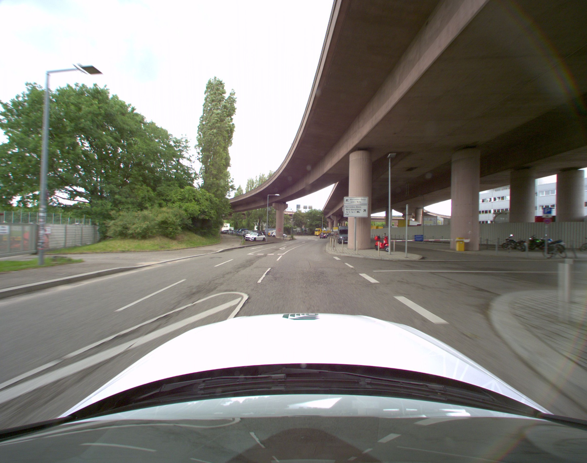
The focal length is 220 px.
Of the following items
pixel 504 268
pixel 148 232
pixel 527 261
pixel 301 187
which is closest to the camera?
pixel 504 268

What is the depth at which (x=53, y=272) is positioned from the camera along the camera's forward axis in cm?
795

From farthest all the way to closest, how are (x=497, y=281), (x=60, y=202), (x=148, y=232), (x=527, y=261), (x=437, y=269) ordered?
(x=60, y=202) → (x=148, y=232) → (x=527, y=261) → (x=437, y=269) → (x=497, y=281)

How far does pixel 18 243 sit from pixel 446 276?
2260 cm

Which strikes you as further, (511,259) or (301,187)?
(301,187)

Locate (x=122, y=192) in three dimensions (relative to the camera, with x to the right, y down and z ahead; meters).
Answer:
(-18.73, -3.98, 23.52)

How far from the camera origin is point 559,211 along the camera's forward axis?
45.5 feet

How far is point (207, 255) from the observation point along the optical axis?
16851mm

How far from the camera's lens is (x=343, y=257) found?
46.4 ft

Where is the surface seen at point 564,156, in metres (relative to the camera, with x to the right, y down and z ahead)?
(25.70, -6.99, 21.16)

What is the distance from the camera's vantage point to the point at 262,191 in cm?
5447

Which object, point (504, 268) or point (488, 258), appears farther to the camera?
point (488, 258)

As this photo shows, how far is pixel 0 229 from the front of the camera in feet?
39.0

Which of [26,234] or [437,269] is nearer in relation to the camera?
[437,269]

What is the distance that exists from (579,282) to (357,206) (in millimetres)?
11956

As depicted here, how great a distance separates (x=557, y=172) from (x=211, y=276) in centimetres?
3954

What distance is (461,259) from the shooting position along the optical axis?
1314cm

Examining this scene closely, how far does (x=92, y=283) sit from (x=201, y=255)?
30.2ft

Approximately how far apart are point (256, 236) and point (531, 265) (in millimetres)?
33055

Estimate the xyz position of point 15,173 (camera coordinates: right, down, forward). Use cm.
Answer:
(-2549, -506, 1983)

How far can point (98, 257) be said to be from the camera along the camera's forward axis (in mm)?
13167

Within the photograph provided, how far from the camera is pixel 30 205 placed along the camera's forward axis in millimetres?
21822

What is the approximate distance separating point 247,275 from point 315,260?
5.47m
